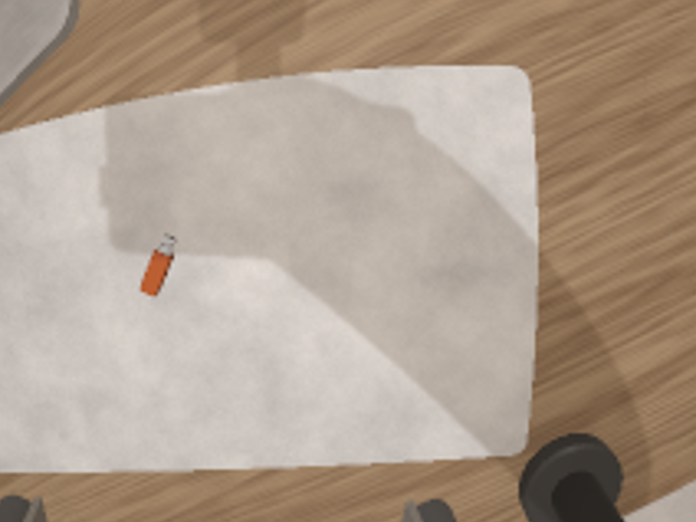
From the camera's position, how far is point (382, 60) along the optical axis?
370mm

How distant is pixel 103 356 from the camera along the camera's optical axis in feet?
1.318

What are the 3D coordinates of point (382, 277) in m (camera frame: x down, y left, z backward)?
(0.011, -0.024, -0.397)

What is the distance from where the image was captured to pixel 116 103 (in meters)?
0.368

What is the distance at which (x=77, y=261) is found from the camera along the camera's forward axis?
38.7cm

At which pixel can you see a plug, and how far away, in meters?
[159,267], 0.378 meters

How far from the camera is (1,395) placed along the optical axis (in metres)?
0.405

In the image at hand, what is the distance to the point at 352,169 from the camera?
383 millimetres

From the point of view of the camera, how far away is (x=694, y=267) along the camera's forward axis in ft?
1.316

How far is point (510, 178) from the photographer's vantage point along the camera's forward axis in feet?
1.268
